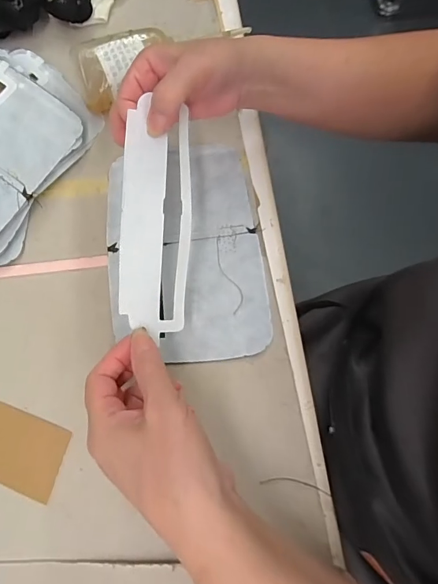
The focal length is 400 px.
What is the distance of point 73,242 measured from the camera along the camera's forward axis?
1.145 feet

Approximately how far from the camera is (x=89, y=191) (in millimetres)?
360

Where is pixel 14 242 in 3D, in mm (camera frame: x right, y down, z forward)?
(-191, -49, 340)

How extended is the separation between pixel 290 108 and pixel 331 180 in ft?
2.761

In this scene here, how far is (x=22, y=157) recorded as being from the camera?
0.329 m

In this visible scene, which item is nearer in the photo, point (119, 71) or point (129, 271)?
point (129, 271)

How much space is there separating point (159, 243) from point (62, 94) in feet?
0.698

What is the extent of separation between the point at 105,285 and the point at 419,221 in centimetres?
102.4

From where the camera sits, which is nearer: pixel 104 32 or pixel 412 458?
pixel 412 458

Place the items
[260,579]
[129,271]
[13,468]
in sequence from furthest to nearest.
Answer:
[13,468] → [129,271] → [260,579]

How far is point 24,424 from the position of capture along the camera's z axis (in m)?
0.327

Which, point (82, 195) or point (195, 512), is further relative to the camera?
point (82, 195)

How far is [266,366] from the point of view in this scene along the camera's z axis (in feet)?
1.109

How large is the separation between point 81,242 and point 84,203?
0.131 feet

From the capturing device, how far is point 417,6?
1.363m

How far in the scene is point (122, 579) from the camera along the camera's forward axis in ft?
1.017

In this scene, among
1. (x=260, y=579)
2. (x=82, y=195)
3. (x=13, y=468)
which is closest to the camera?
(x=260, y=579)

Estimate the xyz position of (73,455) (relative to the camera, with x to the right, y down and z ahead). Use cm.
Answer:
(-11.8, 12.0, 32.5)

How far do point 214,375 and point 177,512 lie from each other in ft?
0.404

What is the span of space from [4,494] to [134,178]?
0.853 feet

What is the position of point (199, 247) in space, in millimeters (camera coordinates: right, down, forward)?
(-21, -46, 355)

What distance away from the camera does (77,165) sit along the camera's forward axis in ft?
1.191

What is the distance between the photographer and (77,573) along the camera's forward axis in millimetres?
311
